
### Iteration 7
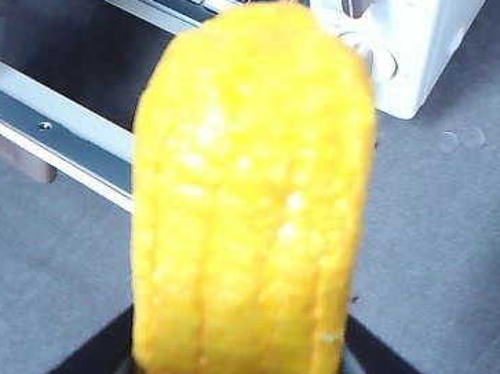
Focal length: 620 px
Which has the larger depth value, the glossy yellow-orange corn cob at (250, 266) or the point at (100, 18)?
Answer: the point at (100, 18)
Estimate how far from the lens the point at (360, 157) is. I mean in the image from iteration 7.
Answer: 8.9 centimetres

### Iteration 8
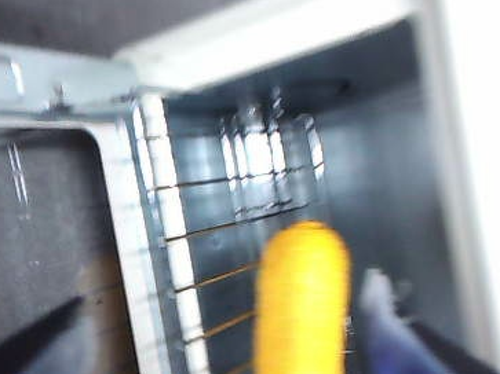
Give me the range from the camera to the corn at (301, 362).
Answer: 29.4 centimetres

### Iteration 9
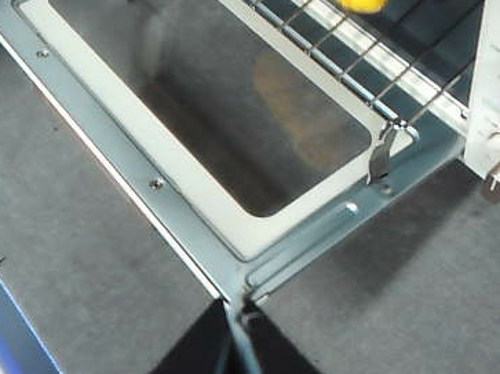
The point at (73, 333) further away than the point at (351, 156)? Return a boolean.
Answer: true
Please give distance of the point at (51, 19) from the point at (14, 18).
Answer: 2.1 centimetres

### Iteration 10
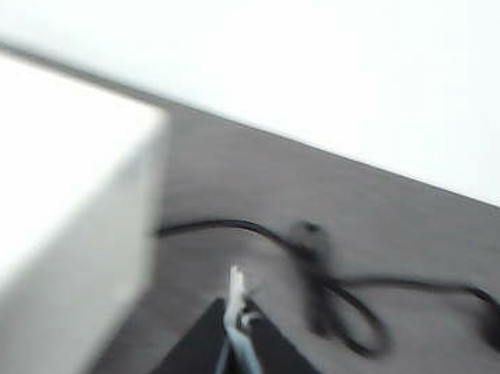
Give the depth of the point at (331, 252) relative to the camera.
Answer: 61.3 centimetres
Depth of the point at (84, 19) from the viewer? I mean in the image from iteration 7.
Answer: 43.2 centimetres
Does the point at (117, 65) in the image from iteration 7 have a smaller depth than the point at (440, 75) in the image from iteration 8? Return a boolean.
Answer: false
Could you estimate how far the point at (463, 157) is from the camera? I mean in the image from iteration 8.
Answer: 25.2 centimetres
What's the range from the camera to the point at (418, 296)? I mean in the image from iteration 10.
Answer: 58.8 centimetres
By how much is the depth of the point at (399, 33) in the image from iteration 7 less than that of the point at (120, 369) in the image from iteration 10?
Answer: 17.9 centimetres
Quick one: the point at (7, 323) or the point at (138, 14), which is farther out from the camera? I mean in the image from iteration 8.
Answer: the point at (138, 14)
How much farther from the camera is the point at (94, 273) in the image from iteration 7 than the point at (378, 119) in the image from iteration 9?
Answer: 5.7 centimetres
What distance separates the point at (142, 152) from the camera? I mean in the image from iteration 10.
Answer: 38.6 centimetres
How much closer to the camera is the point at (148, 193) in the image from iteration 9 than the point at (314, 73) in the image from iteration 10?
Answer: 38.1 centimetres
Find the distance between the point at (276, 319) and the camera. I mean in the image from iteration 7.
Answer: 9.2 centimetres
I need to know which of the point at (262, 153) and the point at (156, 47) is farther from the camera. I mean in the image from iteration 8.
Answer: the point at (262, 153)
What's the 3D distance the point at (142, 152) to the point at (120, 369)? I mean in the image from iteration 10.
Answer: 19.2 centimetres
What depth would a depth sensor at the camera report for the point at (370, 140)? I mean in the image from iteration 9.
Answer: 34.5 centimetres
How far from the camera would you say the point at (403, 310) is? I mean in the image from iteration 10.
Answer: 57.3 centimetres
